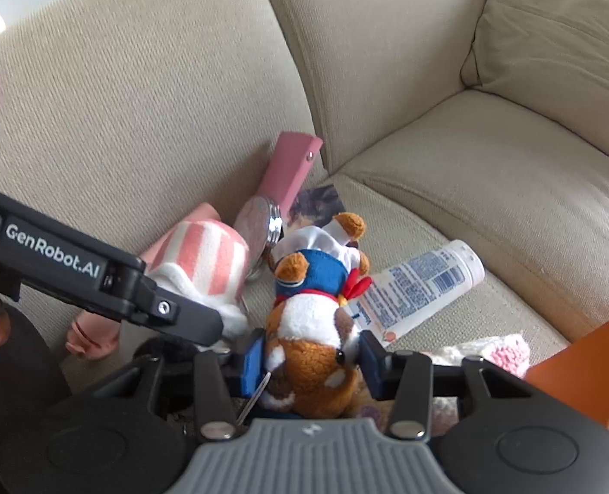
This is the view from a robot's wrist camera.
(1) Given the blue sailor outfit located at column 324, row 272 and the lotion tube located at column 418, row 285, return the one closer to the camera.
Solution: The blue sailor outfit
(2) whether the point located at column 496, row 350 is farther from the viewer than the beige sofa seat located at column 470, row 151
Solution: Nope
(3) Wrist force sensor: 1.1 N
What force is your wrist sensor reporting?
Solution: My wrist force sensor is reporting 1.1 N.
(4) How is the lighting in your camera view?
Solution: The scene is evenly lit with soft light and is bright enough to see the objects clearly.
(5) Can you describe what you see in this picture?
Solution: A black gripper labelled GenRobot.AI is around a brown-and-white plush toy in a blue outfit, with a white tube, a pink-handled item and other soft things lying on a beige sofa.
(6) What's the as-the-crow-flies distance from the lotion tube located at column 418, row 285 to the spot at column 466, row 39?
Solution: About 52 centimetres
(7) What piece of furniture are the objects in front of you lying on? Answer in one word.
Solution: Sofa
